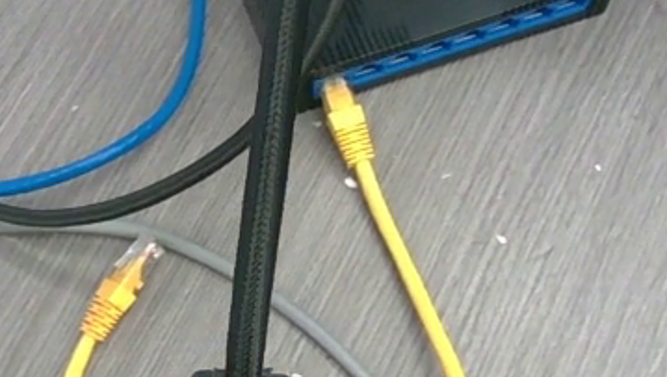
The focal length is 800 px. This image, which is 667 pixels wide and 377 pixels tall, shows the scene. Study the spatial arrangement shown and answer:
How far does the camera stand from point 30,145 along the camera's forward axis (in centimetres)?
32.9

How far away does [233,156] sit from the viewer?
0.307 m

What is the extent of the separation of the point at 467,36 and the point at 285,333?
141mm

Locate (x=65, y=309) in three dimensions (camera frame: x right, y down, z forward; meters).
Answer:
(-0.104, 0.047, 0.300)

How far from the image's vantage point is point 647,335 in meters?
0.305

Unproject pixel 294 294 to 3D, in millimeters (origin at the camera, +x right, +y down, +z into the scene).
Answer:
(-16, 41, 306)

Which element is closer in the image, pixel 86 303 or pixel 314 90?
pixel 86 303

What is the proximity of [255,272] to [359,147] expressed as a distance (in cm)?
17.7

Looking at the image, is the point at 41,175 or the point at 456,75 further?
the point at 456,75

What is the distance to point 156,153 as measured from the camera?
1.079 feet

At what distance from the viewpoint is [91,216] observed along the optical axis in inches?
11.76

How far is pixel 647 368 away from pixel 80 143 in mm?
237

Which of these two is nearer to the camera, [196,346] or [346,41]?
[196,346]

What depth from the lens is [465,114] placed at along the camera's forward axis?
0.340 m

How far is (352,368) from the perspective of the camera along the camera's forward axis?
29.2 centimetres

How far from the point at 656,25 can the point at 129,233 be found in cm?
23.5

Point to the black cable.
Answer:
[264,179]

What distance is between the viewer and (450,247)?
31.6 centimetres
